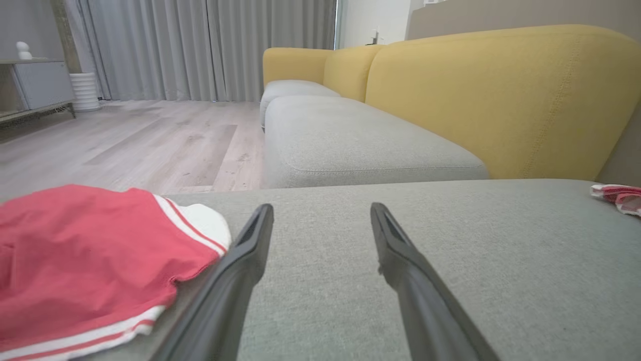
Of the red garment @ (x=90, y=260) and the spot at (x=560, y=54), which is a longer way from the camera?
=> The spot at (x=560, y=54)
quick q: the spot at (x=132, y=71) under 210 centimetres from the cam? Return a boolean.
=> False
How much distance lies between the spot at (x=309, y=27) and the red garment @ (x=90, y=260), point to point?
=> 3.660 metres
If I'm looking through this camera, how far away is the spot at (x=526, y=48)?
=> 0.584 metres
